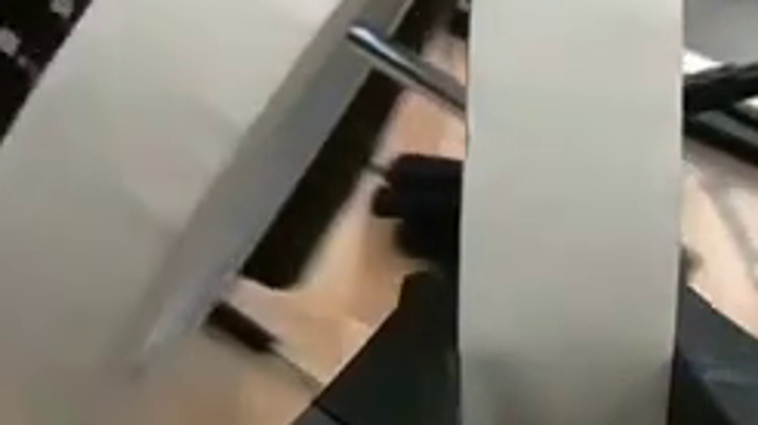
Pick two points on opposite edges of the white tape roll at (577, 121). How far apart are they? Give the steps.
Physical size ≈ 1.9 cm
Edge pixels: (467, 180), (682, 188)
Apparent size = √((682 − 467)² + (188 − 180)²) = 215 px
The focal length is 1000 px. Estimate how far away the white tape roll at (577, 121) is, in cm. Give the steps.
Distance from the camera = focal length × physical size / apparent size = 1000 × 1.9 / 215 = 8.8 cm
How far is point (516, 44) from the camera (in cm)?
8.8
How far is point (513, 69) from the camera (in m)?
0.088
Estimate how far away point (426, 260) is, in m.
0.514
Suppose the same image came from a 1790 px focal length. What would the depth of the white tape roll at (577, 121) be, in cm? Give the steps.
Distance from the camera = focal length × physical size / apparent size = 1790 × 1.9 / 215 = 15.8 cm
